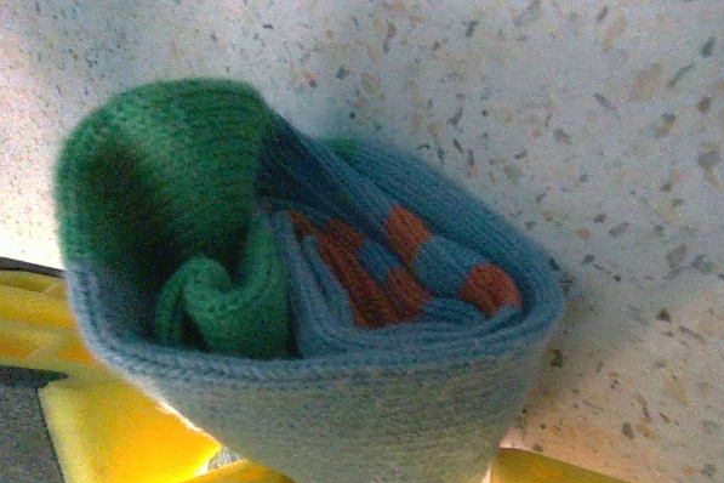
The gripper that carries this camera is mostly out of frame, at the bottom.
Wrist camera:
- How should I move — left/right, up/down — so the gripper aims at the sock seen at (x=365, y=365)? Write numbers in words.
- zero centimetres to the left, four centimetres up
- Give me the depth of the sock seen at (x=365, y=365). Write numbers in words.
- six centimetres
